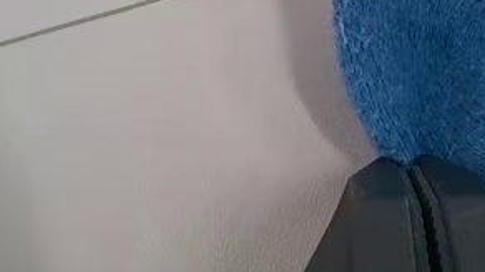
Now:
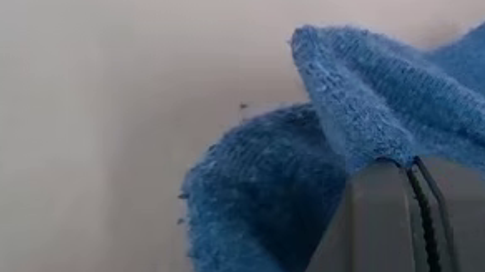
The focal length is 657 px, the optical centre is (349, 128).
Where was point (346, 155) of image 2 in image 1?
moved
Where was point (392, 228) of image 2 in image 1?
on the gripper
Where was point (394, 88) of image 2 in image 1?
moved
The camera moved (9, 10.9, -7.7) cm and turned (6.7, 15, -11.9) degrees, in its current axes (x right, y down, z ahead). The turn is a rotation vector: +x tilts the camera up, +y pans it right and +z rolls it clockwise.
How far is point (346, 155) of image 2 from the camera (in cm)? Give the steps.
In image 1: it moved, so can't triangulate
Depth ≈ 11.0 cm
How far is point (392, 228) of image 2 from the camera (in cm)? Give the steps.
In image 1: it moves with the camera, so can't triangulate
Depth ≈ 7.3 cm
